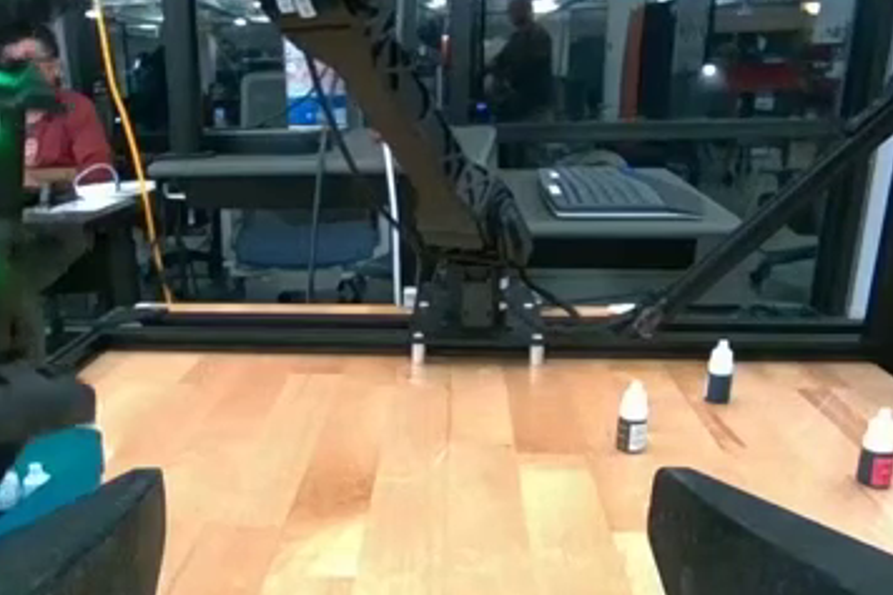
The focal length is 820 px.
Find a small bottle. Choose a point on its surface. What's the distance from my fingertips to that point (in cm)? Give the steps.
Where the fingertips would meet: at (418, 503), depth ~ 11.0 cm
Small bottle: at (879, 443), depth ~ 49.9 cm
Forward = object depth - fingertip depth = 49.9 - 11.0 = 38.9 cm
Right of the fingertips ~ 32.2 cm
Down from the fingertips ~ 3.1 cm
Distance = sqrt(forward**2 + right**2 + down**2) = sqrt(38.9**2 + 32.2**2 + 3.1**2) = 50.6 cm
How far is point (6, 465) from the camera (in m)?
0.364
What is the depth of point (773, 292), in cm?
89.5
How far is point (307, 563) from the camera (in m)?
0.437
